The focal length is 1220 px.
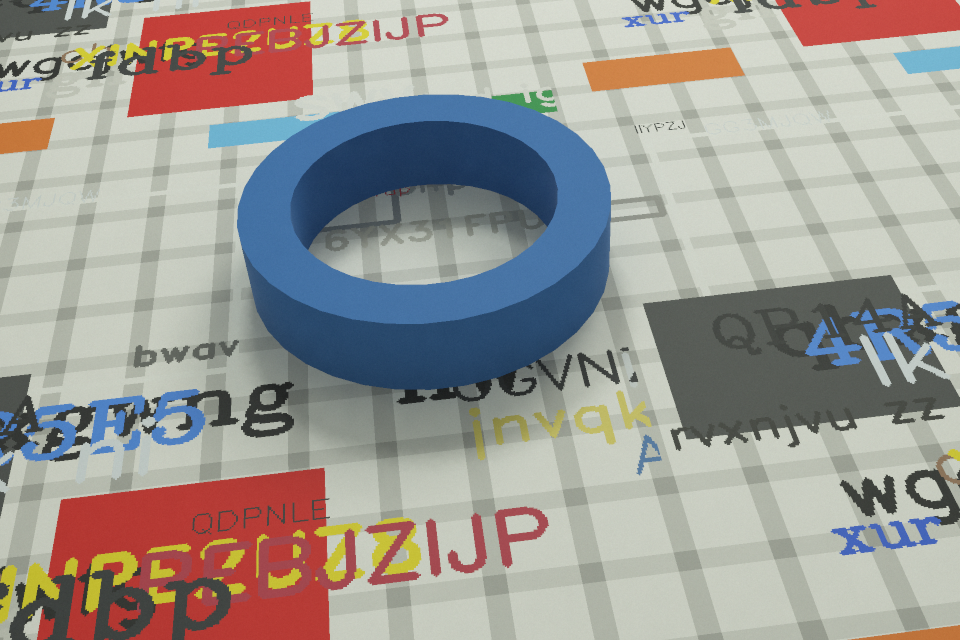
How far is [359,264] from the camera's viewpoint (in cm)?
36.1

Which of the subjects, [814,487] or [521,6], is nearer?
[814,487]

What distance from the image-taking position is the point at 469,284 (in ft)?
1.037

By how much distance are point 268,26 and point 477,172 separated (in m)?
0.135

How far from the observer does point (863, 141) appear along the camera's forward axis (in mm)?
395

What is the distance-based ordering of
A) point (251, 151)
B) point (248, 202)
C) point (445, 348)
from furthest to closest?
point (251, 151) → point (248, 202) → point (445, 348)

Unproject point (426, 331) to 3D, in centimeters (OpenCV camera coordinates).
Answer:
(-1.4, 0.3, 30.8)

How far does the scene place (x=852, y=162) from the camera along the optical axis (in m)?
0.387

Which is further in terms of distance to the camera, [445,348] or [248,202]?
[248,202]

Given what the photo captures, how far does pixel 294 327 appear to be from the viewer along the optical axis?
32.4 centimetres

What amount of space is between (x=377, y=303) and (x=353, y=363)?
0.062 feet

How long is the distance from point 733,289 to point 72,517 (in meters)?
0.187

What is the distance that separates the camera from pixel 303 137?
36.9 centimetres

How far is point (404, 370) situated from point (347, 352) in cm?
1.6

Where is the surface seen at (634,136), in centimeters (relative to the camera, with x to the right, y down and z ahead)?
(5.1, -6.1, 40.3)

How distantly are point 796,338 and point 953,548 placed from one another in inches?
2.90

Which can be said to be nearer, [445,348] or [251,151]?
[445,348]

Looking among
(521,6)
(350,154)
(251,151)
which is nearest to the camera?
(350,154)

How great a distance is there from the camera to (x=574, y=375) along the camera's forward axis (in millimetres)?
324

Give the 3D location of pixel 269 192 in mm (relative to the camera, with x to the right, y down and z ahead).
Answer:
(-61, -37, 349)

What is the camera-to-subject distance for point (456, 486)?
0.298m

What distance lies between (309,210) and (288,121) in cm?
6.8

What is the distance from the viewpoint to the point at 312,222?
368mm
